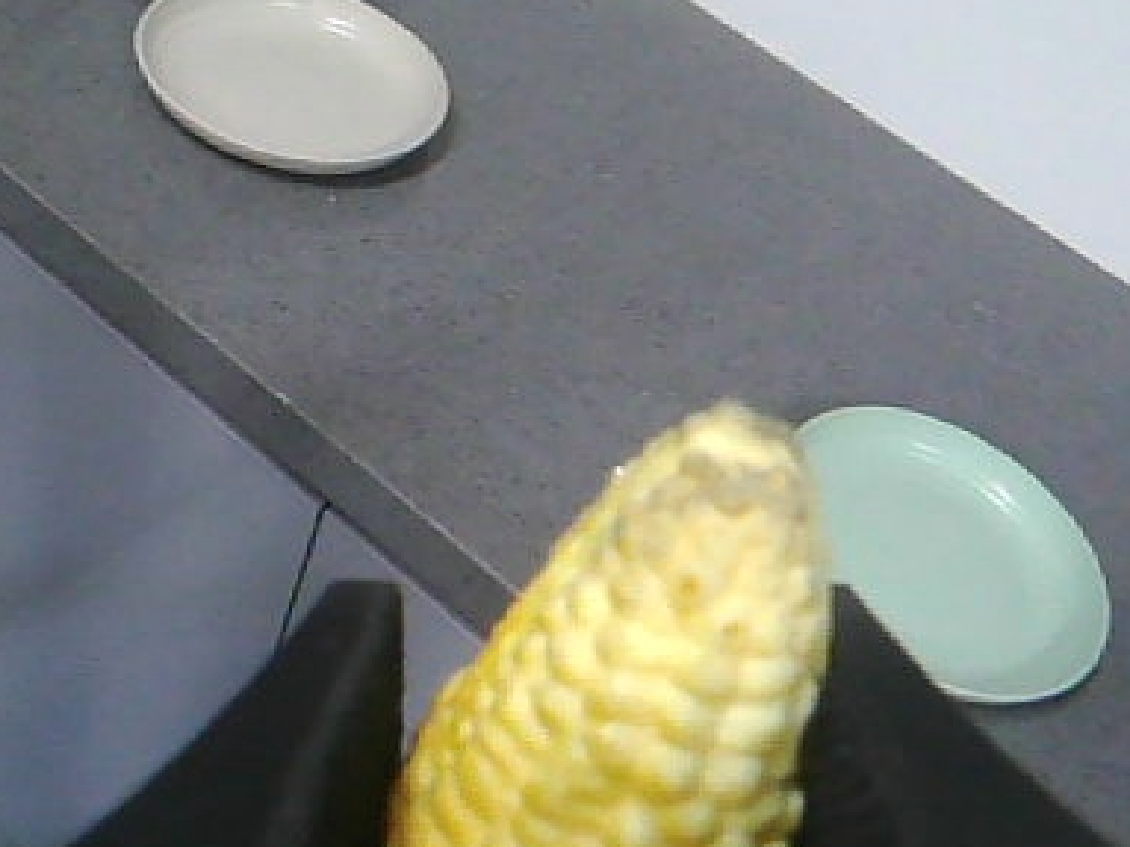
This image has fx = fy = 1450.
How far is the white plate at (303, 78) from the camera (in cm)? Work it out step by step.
Physical size ~ 19.7 cm
Edge pixels: (134, 36), (443, 113)
Size in pixels = sqrt((443 - 134)**2 + (113 - 36)**2) = 318 px
Distance from the camera = focal length * physical size / size in pixels = 1450 * 19.7 / 318 = 89.8 cm
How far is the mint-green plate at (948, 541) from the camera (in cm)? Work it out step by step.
Physical size ~ 19.8 cm
Edge pixels: (825, 413), (1081, 679)
Size in pixels = sqrt((1081 - 825)**2 + (679 - 413)**2) = 369 px
Distance from the camera = focal length * physical size / size in pixels = 1450 * 19.8 / 369 = 77.8 cm
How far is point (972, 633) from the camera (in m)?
0.788
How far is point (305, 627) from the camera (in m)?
0.112
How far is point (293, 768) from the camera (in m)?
0.088
